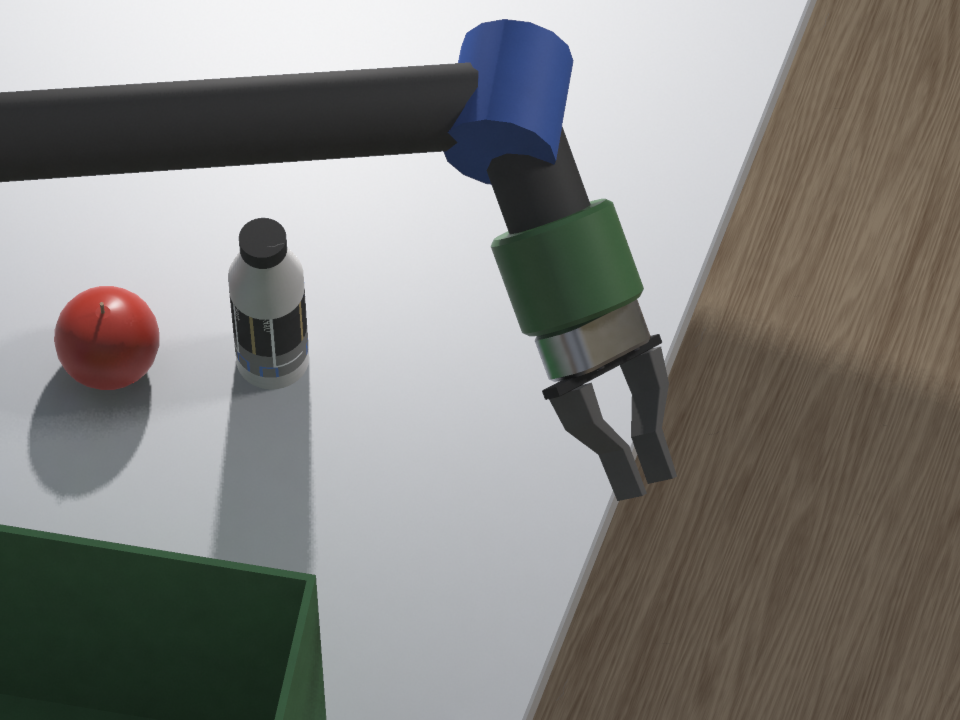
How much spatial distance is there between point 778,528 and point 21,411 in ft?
2.98

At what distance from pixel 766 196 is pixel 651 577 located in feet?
1.31

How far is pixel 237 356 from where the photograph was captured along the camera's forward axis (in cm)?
242.3

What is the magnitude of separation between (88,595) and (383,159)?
1.561 feet

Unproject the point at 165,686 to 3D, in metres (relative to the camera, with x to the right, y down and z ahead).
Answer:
(-0.191, 0.199, 2.260)

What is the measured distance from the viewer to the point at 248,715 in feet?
7.46

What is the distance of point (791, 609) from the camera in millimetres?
3094

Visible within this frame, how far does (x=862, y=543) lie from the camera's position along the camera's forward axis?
3127mm

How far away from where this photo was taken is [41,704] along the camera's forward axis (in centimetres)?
230.8

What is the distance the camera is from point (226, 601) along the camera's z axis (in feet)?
7.05

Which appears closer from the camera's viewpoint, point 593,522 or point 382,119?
point 382,119

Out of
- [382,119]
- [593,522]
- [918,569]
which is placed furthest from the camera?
[918,569]

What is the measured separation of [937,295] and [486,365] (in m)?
0.91

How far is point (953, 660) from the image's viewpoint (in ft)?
10.07

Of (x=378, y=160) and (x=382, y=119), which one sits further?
(x=378, y=160)

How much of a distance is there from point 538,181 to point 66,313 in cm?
43.7

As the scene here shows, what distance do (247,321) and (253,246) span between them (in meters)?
0.07

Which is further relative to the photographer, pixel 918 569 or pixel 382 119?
pixel 918 569

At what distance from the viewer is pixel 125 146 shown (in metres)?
2.03

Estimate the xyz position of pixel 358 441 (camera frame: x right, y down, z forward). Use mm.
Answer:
(-79, 53, 2411)

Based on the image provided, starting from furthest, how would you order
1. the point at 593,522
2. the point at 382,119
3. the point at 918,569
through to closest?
the point at 918,569
the point at 593,522
the point at 382,119

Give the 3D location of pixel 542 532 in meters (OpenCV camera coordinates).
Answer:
(0.040, 0.110, 2.376)

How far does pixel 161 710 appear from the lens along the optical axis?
2290 millimetres
